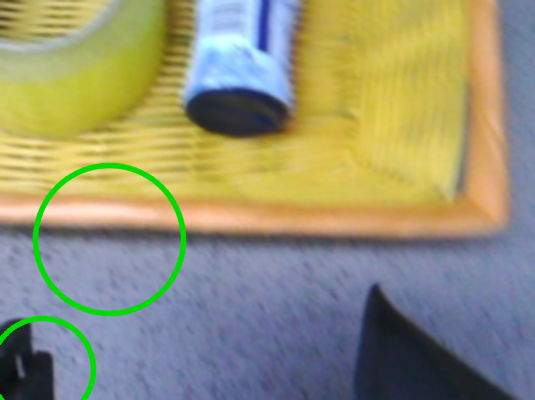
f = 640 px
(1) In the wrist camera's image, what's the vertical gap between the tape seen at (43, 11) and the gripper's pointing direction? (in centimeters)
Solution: up: 3.9 centimetres
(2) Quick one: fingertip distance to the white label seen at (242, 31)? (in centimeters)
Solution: 17.7 centimetres
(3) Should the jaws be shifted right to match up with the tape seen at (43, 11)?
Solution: no
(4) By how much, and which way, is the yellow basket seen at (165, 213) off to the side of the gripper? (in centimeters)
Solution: left: 1.2 centimetres
